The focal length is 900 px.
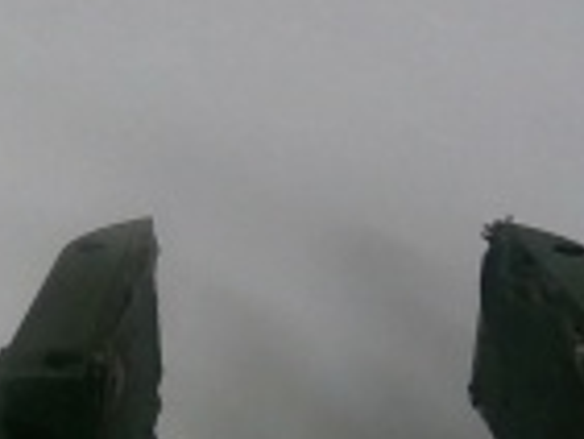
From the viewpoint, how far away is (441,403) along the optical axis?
150mm

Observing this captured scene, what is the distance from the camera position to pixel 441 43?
18.9 centimetres

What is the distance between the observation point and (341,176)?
0.173 meters

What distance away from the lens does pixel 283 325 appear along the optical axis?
6.20 inches

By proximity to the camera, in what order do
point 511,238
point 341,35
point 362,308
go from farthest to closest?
1. point 341,35
2. point 362,308
3. point 511,238

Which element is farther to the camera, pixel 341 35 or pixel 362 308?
pixel 341 35

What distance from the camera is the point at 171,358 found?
0.508 feet

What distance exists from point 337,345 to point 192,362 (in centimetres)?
2.5

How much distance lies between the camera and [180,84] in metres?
0.185

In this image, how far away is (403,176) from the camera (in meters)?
0.173

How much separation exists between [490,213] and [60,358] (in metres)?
0.109

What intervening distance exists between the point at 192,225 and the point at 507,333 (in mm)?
84

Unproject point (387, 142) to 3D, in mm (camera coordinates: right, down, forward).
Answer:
(18, -15, 176)

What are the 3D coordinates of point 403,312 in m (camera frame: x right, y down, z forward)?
(0.019, 0.016, 0.158)

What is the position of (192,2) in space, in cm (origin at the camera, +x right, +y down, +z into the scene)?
(-2.2, -4.7, 19.6)

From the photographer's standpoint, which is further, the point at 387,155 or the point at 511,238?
the point at 387,155

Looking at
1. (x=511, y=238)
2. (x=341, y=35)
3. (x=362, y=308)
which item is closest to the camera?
(x=511, y=238)

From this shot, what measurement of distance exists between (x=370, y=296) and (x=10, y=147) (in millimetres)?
78

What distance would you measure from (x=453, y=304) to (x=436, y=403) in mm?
19

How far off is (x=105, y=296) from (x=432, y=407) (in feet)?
0.261

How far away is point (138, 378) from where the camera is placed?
88mm

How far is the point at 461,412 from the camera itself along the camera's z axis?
150 mm

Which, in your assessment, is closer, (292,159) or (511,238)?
(511,238)
